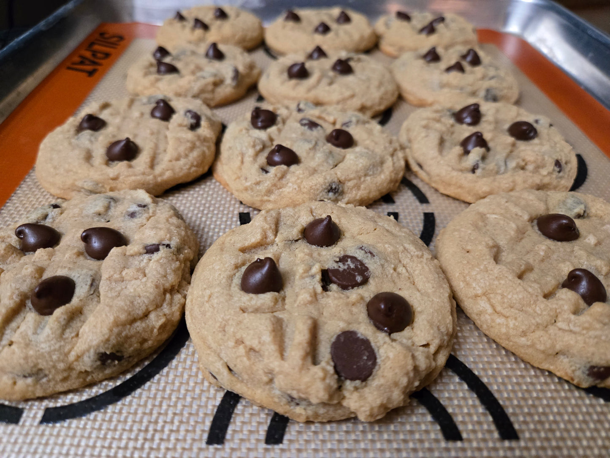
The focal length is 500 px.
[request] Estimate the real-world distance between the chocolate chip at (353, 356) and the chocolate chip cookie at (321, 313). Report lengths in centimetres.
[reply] around 1.5 centimetres
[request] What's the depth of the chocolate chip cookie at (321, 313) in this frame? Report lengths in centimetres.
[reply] around 14.0 centimetres
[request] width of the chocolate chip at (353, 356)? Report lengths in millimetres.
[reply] around 14 millimetres
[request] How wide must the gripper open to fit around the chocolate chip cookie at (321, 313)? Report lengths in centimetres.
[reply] around 7.5 centimetres
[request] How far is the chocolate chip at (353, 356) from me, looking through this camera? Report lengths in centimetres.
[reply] around 13.1 centimetres
